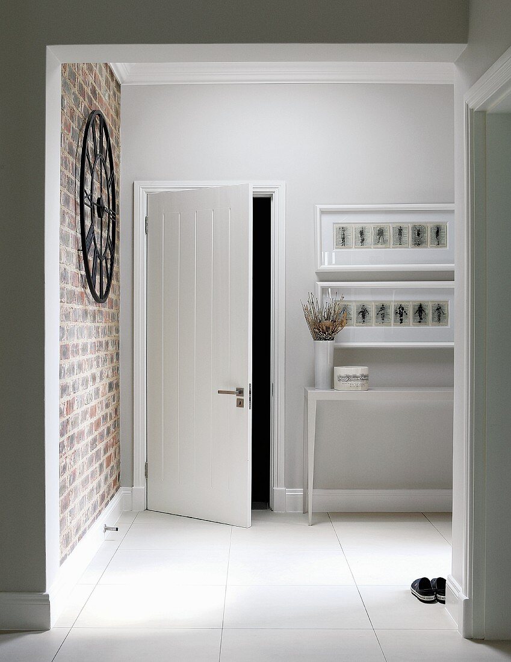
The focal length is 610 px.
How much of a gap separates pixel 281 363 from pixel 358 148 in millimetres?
1543

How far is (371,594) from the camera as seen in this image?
2832 mm

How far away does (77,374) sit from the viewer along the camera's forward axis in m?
3.07

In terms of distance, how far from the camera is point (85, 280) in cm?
326

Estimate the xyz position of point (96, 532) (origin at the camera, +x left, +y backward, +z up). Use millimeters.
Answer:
(878, -3383, -1108)

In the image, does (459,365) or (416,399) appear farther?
(416,399)

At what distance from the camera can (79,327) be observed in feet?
10.2

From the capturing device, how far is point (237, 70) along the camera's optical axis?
4.03m

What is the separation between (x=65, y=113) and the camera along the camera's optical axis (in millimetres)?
2910

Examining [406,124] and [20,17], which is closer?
[20,17]

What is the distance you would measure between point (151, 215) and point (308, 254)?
1.09m

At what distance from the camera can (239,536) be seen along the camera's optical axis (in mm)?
3654

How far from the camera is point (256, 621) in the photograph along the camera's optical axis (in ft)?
8.34

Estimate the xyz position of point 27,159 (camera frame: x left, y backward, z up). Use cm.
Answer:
(91, -245, 68)

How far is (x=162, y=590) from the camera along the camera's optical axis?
112 inches

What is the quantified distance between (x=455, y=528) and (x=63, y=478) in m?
1.75

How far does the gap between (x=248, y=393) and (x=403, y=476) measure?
1.29m

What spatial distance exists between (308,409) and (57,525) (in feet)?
5.85

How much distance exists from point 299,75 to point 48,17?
2008 millimetres

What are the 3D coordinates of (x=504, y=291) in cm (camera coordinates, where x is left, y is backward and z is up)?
(-96, -236, 15)
